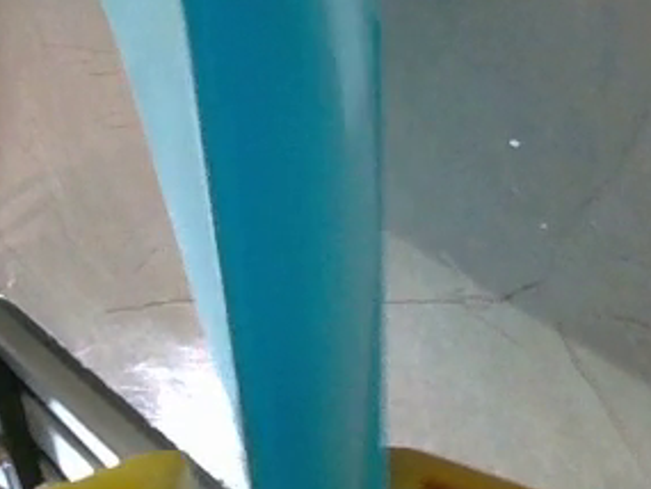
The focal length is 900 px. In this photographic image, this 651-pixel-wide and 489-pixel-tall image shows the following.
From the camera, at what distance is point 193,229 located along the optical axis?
16.9cm

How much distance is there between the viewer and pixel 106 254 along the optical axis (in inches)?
8.25

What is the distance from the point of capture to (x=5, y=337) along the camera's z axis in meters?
0.311

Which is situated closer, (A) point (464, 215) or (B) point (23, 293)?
(A) point (464, 215)

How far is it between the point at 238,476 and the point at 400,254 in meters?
0.094

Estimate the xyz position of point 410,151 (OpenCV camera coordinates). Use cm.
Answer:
(1.1, -1.2, 11.5)

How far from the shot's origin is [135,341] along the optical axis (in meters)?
0.214

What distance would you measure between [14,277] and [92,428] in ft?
0.171

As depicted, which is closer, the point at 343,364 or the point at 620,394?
the point at 343,364

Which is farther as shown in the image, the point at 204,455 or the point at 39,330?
the point at 39,330

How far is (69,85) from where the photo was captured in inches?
7.41

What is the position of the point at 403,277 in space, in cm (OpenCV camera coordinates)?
(1.1, 0.4, 12.6)

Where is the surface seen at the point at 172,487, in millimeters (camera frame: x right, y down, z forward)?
(-14, 22, 83)

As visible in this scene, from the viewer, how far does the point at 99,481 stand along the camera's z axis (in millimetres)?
84

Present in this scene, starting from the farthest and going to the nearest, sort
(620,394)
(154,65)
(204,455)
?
(204,455) → (154,65) → (620,394)

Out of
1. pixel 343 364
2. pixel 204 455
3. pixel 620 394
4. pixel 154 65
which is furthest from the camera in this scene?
pixel 204 455

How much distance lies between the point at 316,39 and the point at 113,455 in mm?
210

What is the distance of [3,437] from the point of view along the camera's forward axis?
0.331 metres

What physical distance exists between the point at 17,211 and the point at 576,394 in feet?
0.602

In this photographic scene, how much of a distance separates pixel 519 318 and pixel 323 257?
38 millimetres

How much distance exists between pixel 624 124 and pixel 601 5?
1.2 cm

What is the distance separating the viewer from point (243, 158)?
0.082m

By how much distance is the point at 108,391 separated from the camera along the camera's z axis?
25.7cm
